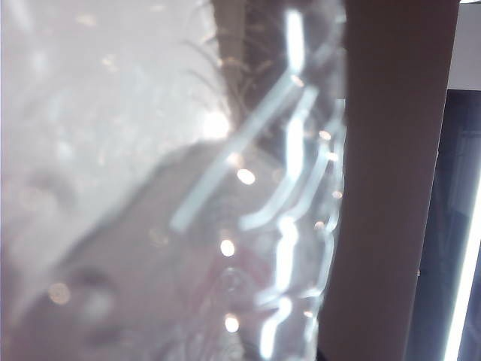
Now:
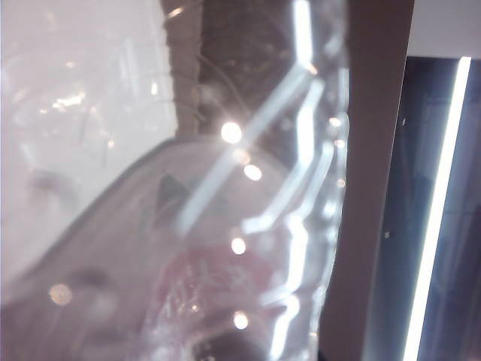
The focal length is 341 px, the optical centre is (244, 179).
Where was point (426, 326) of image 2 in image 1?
out of view
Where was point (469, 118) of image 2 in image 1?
out of view
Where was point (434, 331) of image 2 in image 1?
out of view
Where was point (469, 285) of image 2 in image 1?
out of view
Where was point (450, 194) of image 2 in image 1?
out of view
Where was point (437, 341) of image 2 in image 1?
out of view
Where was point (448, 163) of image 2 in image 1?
out of view
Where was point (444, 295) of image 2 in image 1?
[480, 339]
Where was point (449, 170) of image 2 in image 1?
out of view
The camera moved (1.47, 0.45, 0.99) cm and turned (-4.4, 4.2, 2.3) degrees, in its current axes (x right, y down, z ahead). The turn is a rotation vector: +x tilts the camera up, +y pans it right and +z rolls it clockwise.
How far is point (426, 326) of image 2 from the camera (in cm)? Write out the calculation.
Same point in image 1: out of view, so can't triangulate
Estimated depth ≈ 276.7 cm
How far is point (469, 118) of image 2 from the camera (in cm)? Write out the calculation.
Same point in image 1: out of view, so can't triangulate
Estimated depth ≈ 253.1 cm
